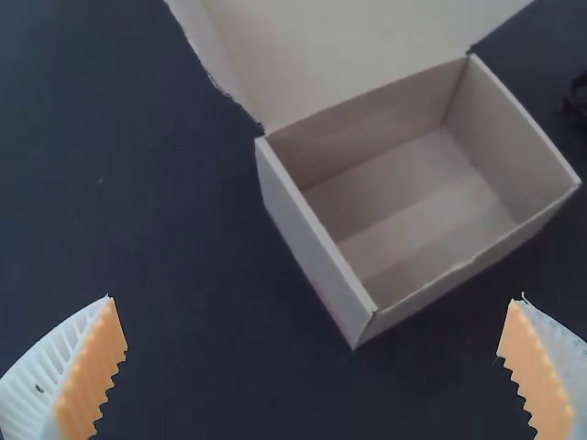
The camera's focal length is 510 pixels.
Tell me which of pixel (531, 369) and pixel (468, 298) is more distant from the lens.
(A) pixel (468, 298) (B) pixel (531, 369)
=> A
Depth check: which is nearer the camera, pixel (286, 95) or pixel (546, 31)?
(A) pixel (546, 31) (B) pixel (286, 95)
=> B
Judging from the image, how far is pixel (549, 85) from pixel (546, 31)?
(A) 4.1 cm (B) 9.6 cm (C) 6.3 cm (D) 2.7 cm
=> B
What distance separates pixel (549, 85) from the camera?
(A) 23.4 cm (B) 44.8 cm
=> B
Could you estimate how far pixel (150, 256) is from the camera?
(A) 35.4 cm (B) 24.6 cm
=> A
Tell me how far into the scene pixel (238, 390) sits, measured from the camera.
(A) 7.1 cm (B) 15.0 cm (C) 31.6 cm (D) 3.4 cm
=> C
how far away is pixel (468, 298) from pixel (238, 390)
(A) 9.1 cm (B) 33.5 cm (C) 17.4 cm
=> C
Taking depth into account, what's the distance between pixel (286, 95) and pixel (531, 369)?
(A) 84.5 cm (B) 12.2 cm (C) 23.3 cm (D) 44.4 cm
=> C
